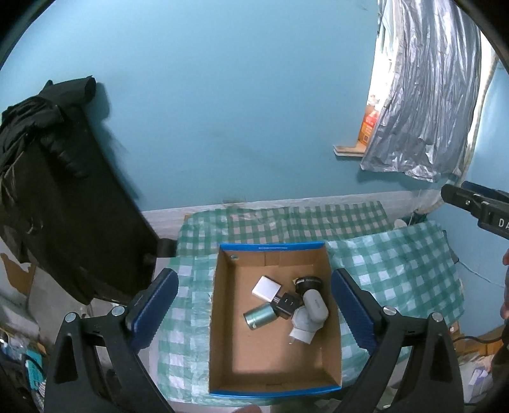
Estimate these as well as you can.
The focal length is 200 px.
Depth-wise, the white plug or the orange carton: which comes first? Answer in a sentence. That's the white plug.
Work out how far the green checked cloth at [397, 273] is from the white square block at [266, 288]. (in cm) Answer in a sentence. That's roughly 39.1 cm.
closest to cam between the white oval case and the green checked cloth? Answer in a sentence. The closer one is the white oval case.
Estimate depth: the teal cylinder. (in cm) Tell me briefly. Roughly 36.9 cm from the viewpoint.
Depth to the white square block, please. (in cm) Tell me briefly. Maybe 42.4 cm.
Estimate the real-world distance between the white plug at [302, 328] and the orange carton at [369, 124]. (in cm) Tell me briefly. roughly 82.7 cm
